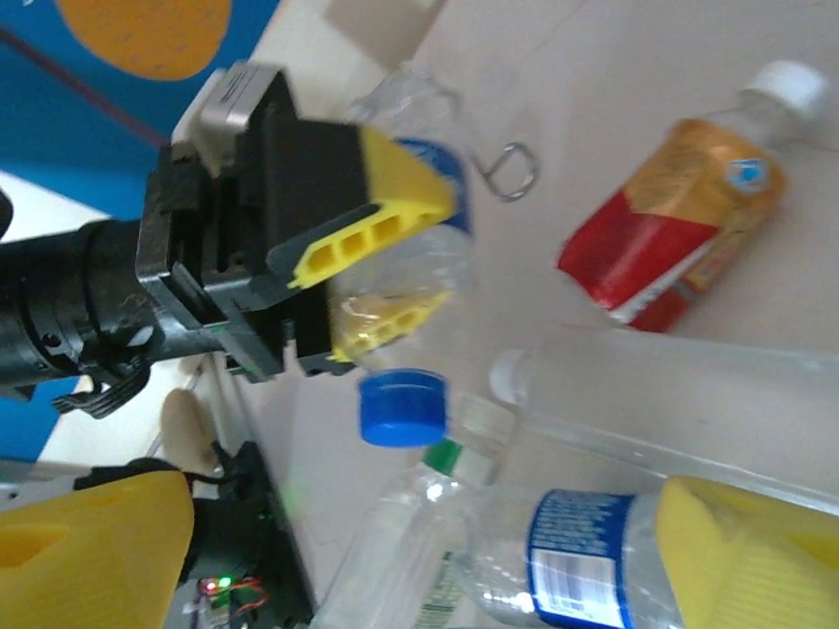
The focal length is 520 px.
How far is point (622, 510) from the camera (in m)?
0.201
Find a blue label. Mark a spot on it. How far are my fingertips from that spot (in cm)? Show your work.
Where the fingertips would meet: pixel (424, 498), depth ≈ 9.4 cm
Blue label: pixel (574, 544), depth ≈ 20.0 cm
Forward = object depth − fingertip depth = 20.0 − 9.4 = 10.6 cm
Right of the fingertips ≈ 6.0 cm
Down from the fingertips ≈ 5.6 cm
Distance = √(forward² + right² + down²) = √(10.6² + 6.0² + 5.6²) = 13.4 cm
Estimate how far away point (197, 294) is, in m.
0.163
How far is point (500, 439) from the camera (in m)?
0.297
